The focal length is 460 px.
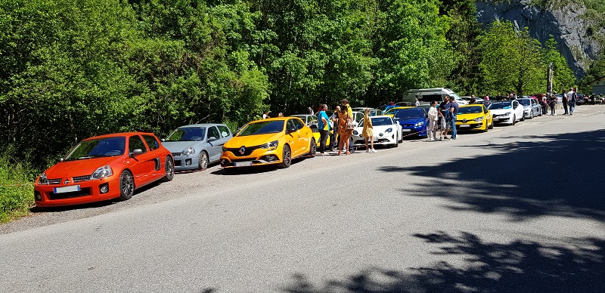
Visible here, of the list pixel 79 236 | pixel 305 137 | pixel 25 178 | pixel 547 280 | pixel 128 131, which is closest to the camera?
pixel 547 280

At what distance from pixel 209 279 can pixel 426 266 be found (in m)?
2.20

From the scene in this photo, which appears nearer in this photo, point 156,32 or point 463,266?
point 463,266

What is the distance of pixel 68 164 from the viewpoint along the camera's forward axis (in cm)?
1021

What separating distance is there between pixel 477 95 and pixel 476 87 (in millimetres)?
1011

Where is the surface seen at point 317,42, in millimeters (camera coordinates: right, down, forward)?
(961, -6778, 29766)

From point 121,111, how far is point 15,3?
14.8 feet

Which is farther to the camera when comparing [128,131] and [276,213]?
[128,131]

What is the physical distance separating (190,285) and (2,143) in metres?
14.9

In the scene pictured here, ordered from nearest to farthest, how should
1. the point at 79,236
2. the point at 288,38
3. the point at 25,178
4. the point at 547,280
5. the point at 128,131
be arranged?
the point at 547,280
the point at 79,236
the point at 25,178
the point at 128,131
the point at 288,38

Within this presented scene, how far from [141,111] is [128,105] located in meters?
1.21

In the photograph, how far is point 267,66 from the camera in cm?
2773

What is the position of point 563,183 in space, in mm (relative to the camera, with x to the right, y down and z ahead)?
(5029, 706, 8789)

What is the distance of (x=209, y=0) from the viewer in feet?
82.2

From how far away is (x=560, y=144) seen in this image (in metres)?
15.2

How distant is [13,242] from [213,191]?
420cm

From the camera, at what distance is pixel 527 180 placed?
9.13m

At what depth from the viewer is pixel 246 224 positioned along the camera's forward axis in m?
6.72

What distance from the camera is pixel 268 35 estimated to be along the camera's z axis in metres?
27.3

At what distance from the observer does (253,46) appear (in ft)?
86.9

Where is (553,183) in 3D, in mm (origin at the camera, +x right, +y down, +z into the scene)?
(4804, 717, 8750)

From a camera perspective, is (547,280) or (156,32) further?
(156,32)

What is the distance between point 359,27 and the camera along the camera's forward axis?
34.5 metres
